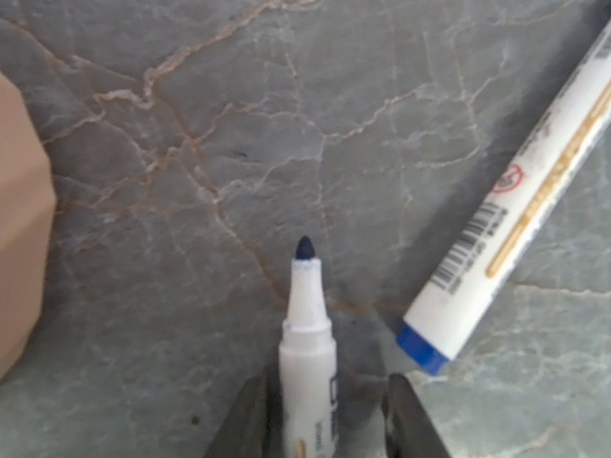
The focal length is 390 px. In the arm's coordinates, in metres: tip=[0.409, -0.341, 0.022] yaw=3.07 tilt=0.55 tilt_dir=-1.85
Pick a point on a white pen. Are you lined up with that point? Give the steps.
White pen: pixel (447, 309)
Going straight down, the gripper lands at: (314, 405)
Gap right in the picture ≈ 0.030 m
Gap up in the picture ≈ 0.022 m
Picture right, in the arm's axes = (cos(yaw), sin(yaw)) = (cos(3.07), sin(3.07)) = (-0.997, 0.072)
Picture up, in the arm's axes = (-sin(yaw), cos(yaw)) = (-0.072, -0.997)
Move = gap right × picture right + gap up × picture up = 0.030 × (-0.997, 0.072) + 0.022 × (-0.072, -0.997) = (-0.031, -0.020) m
Goal = tip + move = (0.409, -0.341) + (-0.031, -0.020) = (0.378, -0.361) m
Distance to move = √((-0.031)² + (-0.020)²) = 0.037 m
Lined up (within 0.02 m)? 0.037 ≥ 0.02, so no
